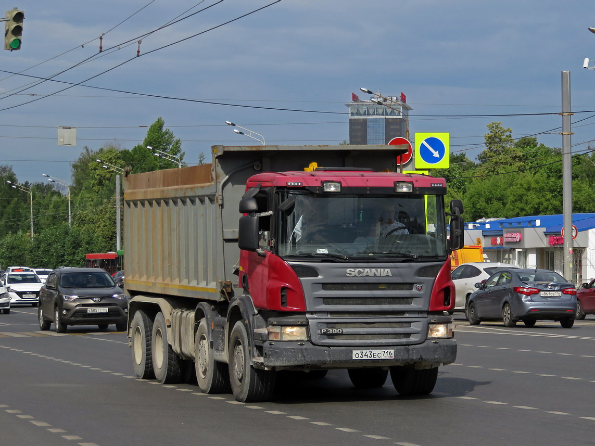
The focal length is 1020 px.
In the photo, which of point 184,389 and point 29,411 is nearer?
point 29,411

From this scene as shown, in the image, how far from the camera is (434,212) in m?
11.4

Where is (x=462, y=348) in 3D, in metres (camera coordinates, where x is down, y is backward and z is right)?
(2.43, -19.73, 3.18)

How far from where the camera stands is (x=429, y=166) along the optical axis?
25391 millimetres

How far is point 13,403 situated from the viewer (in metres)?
11.8

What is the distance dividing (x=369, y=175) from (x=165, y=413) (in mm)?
3422

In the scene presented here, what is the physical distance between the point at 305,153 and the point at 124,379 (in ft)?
15.1

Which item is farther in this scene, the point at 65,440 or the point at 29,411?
the point at 29,411

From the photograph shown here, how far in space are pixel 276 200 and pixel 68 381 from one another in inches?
203

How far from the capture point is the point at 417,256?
1109 cm

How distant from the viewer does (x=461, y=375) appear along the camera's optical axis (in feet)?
47.8

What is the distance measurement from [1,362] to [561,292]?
46.7ft

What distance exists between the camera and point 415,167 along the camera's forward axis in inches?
971

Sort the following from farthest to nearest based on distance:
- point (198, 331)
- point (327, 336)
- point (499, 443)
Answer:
point (198, 331) > point (327, 336) > point (499, 443)

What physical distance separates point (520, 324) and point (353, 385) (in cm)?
1625

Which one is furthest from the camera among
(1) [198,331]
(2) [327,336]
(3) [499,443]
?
(1) [198,331]

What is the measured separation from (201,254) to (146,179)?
303 centimetres

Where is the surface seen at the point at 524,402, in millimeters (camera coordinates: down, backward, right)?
(2000, -11430, 2541)

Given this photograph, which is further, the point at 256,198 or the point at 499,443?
the point at 256,198

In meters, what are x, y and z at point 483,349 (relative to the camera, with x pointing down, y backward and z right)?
(2.41, -19.41, 3.53)

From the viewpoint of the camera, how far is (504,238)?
57750mm

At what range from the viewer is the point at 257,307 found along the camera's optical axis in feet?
36.1

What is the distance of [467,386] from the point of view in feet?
42.9
